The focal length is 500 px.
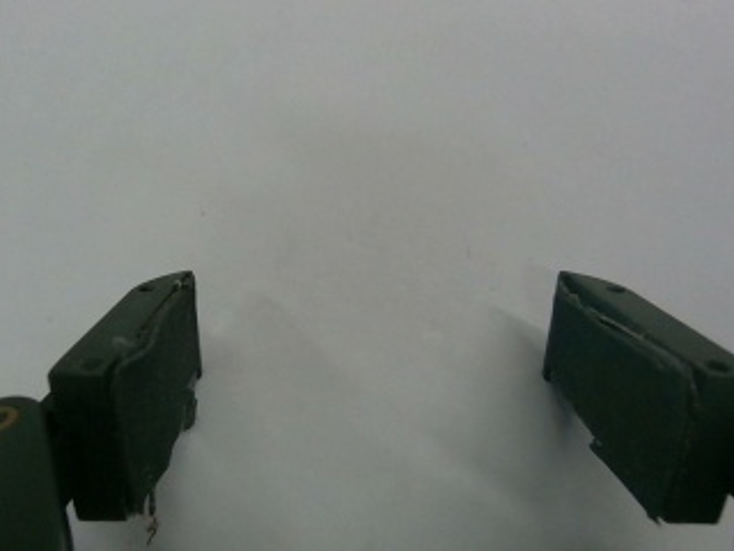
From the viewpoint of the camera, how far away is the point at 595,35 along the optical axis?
17.3cm

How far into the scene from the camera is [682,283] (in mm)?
129

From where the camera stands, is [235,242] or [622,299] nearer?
[622,299]

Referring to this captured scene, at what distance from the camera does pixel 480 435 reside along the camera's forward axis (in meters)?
0.109

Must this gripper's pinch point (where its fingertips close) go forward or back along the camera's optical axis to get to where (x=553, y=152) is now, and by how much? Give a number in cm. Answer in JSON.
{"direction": "forward", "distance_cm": 3.2}

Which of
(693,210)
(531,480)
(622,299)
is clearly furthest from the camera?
(693,210)

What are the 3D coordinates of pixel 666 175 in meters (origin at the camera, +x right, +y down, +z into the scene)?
(0.083, -0.028, 0.144)

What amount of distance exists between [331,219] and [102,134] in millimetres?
72

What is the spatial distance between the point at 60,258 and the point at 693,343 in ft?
0.427

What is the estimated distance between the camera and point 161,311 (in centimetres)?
7.6

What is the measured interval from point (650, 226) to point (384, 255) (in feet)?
0.234

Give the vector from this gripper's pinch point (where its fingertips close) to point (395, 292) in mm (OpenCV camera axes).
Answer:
(6, -2, 8)

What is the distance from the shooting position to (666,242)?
13.4 centimetres

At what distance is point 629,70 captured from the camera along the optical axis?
16.5 cm

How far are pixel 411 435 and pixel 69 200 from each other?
105 mm

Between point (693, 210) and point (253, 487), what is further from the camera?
point (693, 210)

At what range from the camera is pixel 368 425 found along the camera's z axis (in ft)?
0.353

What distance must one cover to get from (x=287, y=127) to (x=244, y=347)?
6.7cm

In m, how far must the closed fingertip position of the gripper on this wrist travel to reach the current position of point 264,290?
0.026

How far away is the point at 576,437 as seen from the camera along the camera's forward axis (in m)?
0.111

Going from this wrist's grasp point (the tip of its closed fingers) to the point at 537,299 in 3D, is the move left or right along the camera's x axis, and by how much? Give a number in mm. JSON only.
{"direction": "right", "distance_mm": 41}

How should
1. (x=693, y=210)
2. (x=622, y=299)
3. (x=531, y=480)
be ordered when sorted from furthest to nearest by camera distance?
1. (x=693, y=210)
2. (x=531, y=480)
3. (x=622, y=299)

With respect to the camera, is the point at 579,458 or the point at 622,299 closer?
the point at 622,299

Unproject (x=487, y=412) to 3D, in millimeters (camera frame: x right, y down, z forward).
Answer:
(26, 30, 112)

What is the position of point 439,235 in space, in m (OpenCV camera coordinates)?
(0.018, -0.010, 0.129)

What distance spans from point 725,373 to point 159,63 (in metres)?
0.162

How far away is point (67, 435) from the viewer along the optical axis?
60 millimetres
